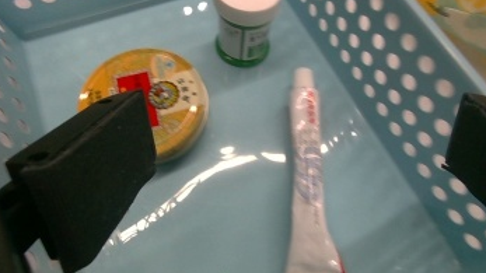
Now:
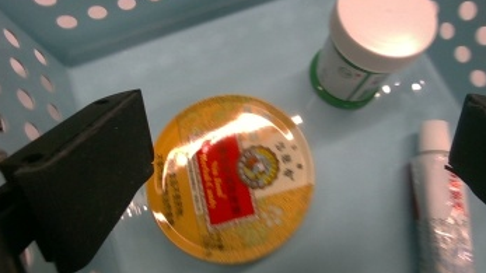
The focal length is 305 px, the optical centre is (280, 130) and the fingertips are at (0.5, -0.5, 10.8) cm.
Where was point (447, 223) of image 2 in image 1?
[303, 131]
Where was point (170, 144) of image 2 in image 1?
[98, 81]
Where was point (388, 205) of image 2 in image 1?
[271, 128]
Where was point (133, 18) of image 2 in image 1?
[77, 5]
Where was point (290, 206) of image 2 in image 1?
[186, 120]
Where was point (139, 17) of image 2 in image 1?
[82, 4]
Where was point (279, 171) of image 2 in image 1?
[179, 97]
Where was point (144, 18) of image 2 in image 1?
[86, 6]
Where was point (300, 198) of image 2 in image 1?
[193, 114]
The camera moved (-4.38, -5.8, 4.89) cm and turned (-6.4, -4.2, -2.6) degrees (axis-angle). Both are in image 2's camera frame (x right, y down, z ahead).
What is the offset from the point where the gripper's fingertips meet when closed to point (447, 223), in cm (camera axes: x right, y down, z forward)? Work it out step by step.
Match in image 1: (303, 131)
Lens distortion: small
Without the rotation = (303, 131) rotated by (6.4, 4.2, 2.6) degrees = (327, 98)
Parallax in y = 98 - 223 = -125 px
Pixels from centre = 98 - 130 = -32 px
Depth = (focal length * move down - pixels from centre * move ahead) / parallax = (305 * (-5.8) - (-32) * 4.89) / (-125) = (-1769 - (-156.48)) / (-125) = -1612.52 / (-125) = 12.9 cm
Right of the camera = (x - centre x) * depth / focal length = (447 - 280) * 12.9 / 305 = 7.1 cm
Down from the camera = (y - centre y) * depth / focal length = (223 - 130) * 12.9 / 305 = 3.9 cm
From the fingertips = (right, down, depth) - fingertips = (7.1, 3.9, 12.9) - (0.5, -0.5, 10.8) = (6.6, 4.4, 2.1) cm
Between the fingers? no
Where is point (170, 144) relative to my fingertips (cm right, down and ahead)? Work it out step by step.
Match in image 1: (98, 81)
Lens distortion: small
Without the rotation = (98, 81) rotated by (6.4, 4.2, 2.6) degrees = (126, 40)
Parallax in y = 40 - 144 = -104 px
Pixels from centre = 40 - 130 = -90 px
Depth = (focal length * move down - pixels from centre * move ahead) / parallax = (305 * (-5.8) - (-90) * 4.89) / (-104) = (-1769 - (-440.1)) / (-104) = -1328.9 / (-104) = 12.8 cm
Right of the camera = (x - centre x) * depth / focal length = (170 - 280) * 12.8 / 305 = -4.6 cm
Down from the camera = (y - centre y) * depth / focal length = (144 - 130) * 12.8 / 305 = 0.6 cm
From the fingertips = (right, down, depth) - fingertips = (-4.6, 0.6, 12.8) - (0.5, -0.5, 10.8) = (-5.1, 1.1, 2.0) cm
Between the fingers? no
